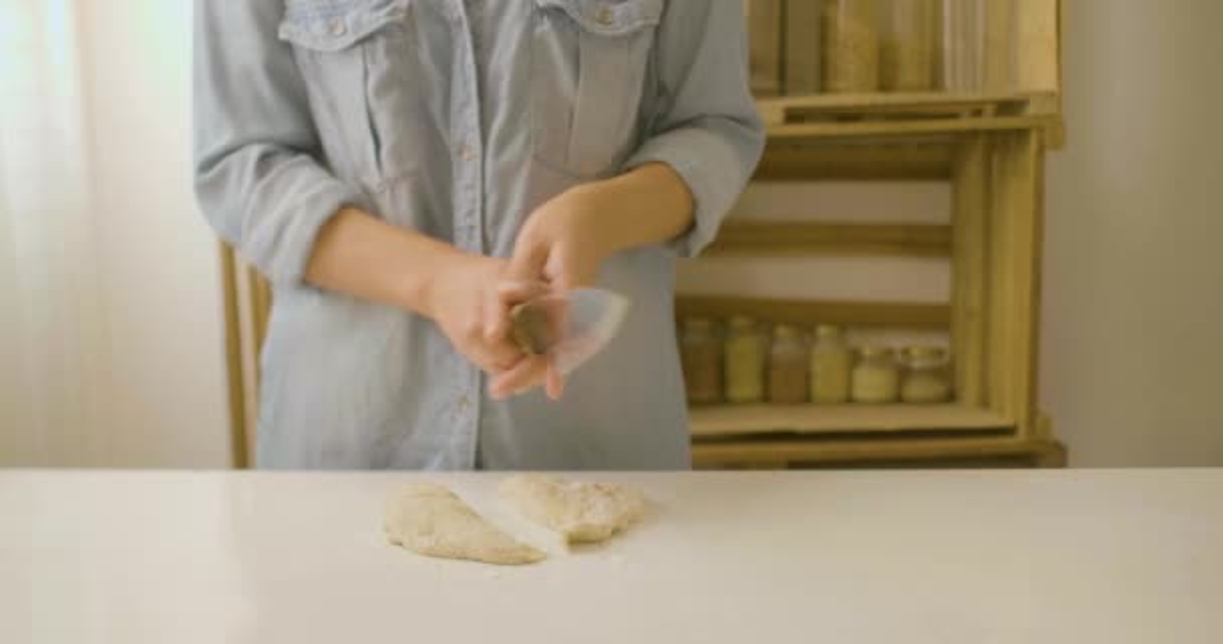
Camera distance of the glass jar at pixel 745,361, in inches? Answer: Roughly 90.6 inches.
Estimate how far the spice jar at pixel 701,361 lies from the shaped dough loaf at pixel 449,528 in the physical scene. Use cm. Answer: About 99.4 centimetres, straight-line.
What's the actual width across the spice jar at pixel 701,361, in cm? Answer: Best guess: 5.4 centimetres.
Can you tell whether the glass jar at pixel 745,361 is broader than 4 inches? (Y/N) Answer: N
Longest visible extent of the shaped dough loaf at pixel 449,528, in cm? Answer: I make the shaped dough loaf at pixel 449,528 about 12.6 centimetres.
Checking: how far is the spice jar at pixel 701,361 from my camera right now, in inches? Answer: Approximately 90.7 inches.
